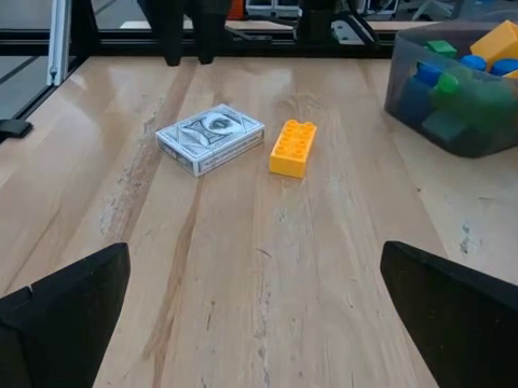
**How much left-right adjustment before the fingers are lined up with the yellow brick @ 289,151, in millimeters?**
My estimate is 51 mm to the right.

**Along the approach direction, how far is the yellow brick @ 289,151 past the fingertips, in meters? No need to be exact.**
The yellow brick @ 289,151 is 0.22 m ahead.

